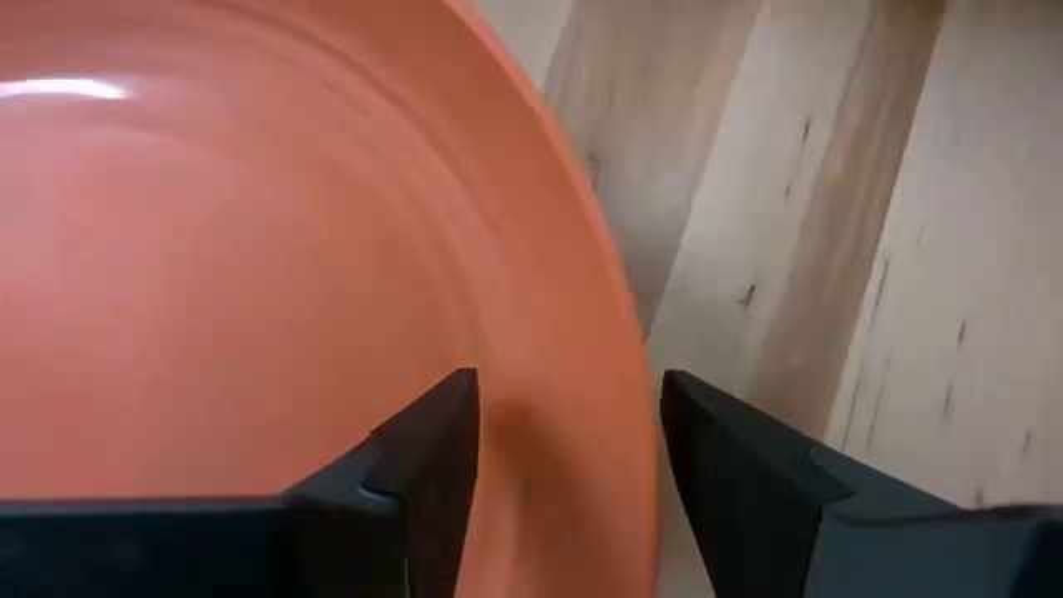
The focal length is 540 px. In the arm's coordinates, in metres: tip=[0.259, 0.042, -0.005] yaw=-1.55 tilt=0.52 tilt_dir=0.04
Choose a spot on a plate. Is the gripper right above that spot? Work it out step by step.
Plate: pixel (304, 233)
Going straight down, the gripper lands at: (584, 396)
Gap right in the image ≈ -0.065 m
Gap up in the image ≈ 0.038 m
Image right, in the arm's axes = (cos(yaw), sin(yaw)) = (cos(-1.55), sin(-1.55)) = (0.021, -1.000)
Image up, in the arm's axes = (-sin(yaw), cos(yaw)) = (1.000, 0.021)
Move = gap right × image right + gap up × image up = -0.065 × (0.021, -1.000) + 0.038 × (1.000, 0.021) = (0.037, 0.066) m
New position = tip + move = (0.259, 0.042) + (0.037, 0.066) = (0.296, 0.108) m
Length of the move = √(0.037² + 0.066²) = 0.076 m
Lined up (within 0.02 m)? 0.076 ≥ 0.02, so no
